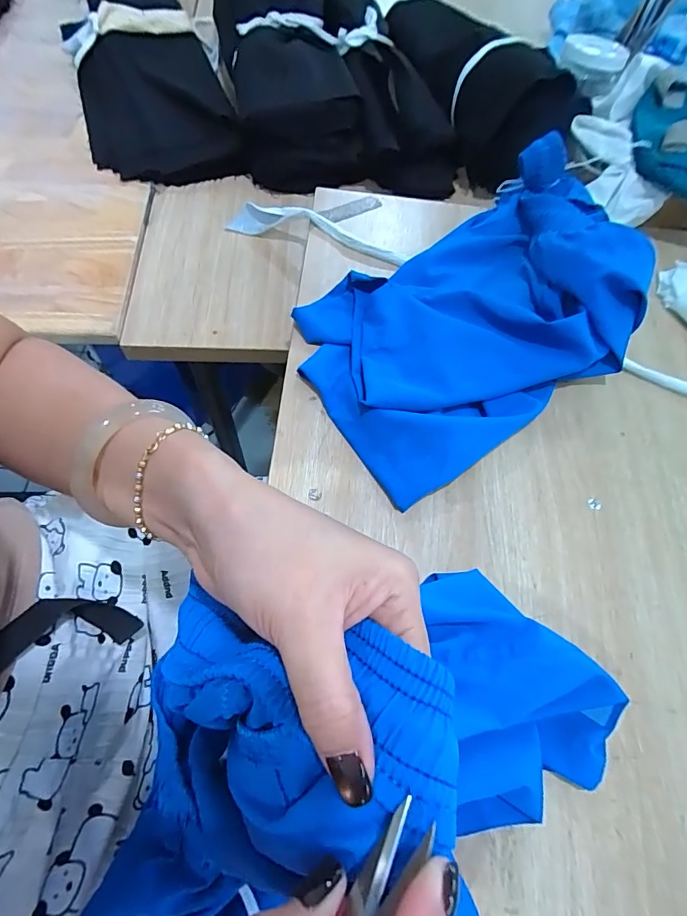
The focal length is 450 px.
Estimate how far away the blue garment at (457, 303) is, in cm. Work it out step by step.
Edge pixels: (341, 435), (636, 229)
Real size: about 37.0 cm
Size in the image = sqrt((636 - 341)^2 + (435 - 229)^2) = 360 px
Depth = focal length * real size / size in the image = 450 * 37.0 / 360 = 46.2 cm
